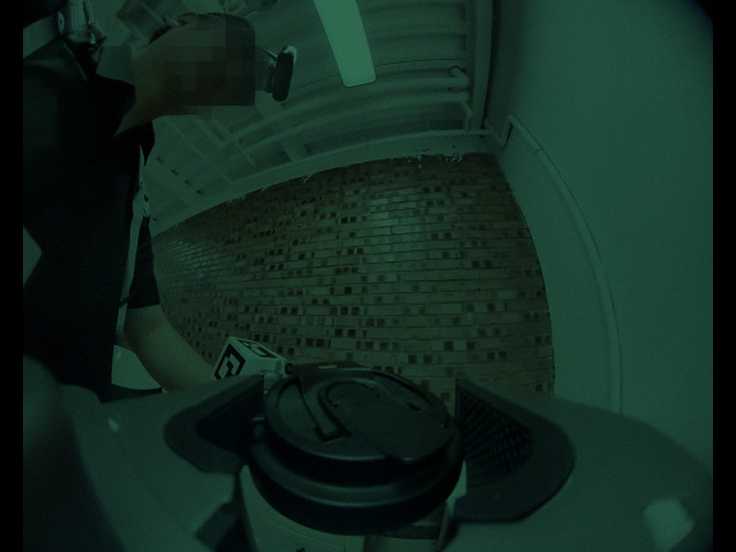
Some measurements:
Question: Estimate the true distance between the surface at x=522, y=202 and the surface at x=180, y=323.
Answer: 2836 mm.

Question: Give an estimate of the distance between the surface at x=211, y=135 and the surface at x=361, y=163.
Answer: 1324 mm.

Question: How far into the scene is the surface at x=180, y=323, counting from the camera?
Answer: 1298 mm.

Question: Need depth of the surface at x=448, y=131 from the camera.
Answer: 1182 mm.

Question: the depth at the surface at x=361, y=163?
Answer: 1426 mm.

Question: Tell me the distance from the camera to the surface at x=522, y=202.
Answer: 989 mm.

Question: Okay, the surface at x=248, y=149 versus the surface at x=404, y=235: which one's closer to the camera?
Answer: The surface at x=404, y=235.

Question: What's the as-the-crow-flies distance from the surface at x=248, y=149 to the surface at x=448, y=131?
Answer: 1647 mm.

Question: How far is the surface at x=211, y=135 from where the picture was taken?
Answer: 1135 mm.

